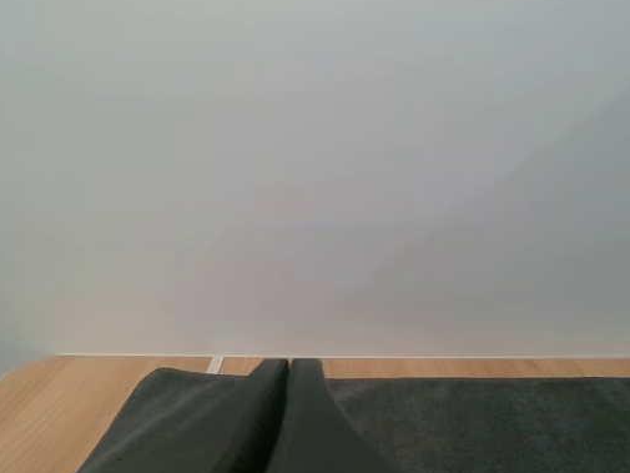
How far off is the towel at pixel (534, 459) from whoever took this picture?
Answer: roughly 363 millimeters
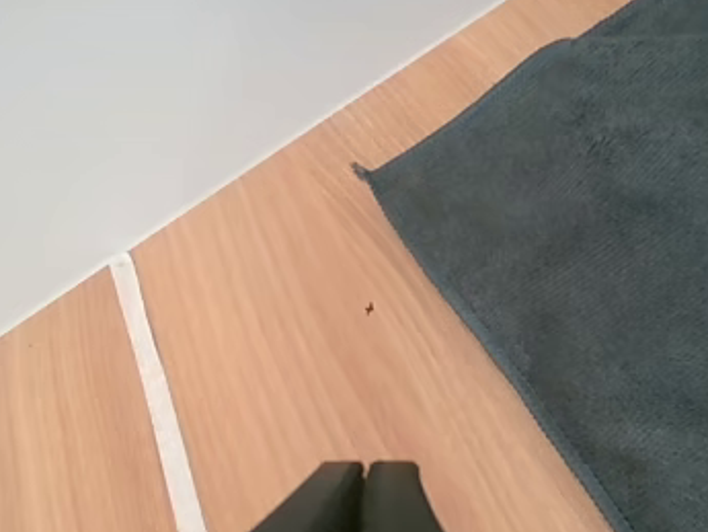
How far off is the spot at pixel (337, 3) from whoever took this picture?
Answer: roughly 363 millimeters
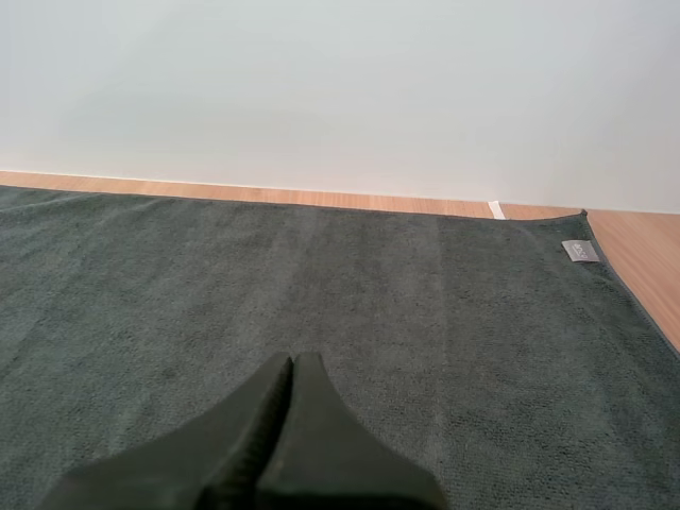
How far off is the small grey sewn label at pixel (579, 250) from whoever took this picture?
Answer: roughly 399 millimeters
